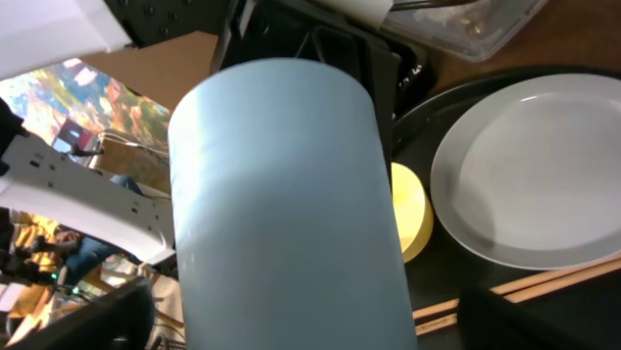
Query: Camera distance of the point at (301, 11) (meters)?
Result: approx. 0.133 m
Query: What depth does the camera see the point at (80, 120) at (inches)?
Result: approx. 112.5 in
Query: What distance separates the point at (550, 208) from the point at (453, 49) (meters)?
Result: approx. 0.249 m
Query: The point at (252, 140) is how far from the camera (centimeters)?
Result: approx. 7.9 cm
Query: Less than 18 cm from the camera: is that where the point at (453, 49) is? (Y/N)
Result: N
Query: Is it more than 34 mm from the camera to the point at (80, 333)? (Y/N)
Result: Y
